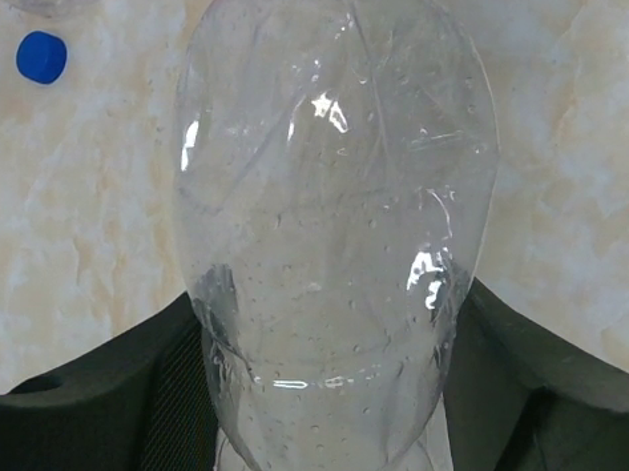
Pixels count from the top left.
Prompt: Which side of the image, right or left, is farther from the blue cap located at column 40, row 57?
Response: right

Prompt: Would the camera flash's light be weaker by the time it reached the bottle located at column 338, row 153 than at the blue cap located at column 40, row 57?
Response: no

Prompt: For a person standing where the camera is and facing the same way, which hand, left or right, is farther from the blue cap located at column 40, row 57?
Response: right

